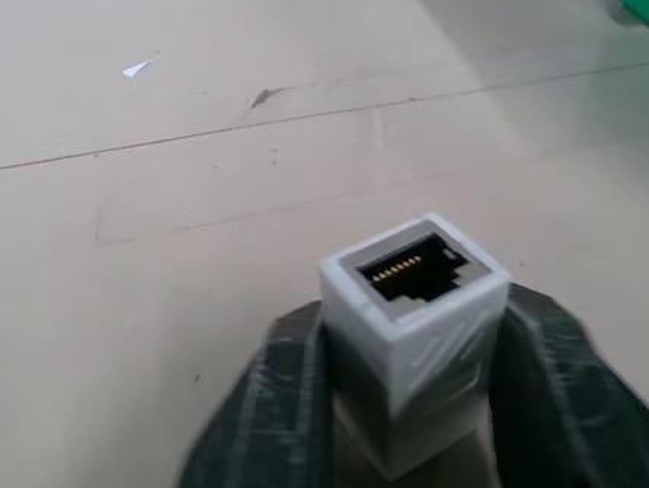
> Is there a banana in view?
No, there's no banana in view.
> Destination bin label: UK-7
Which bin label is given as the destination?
UK-7
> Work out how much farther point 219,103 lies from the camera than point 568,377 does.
Around 111 millimeters, I think.
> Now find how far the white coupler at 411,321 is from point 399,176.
It's about 83 millimeters.
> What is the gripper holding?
It's holding a small white connector with a socket in its top.
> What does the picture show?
A dark gripper holds a small white block with a network-style socket above a pale, scuffed surface with a thin line across it.
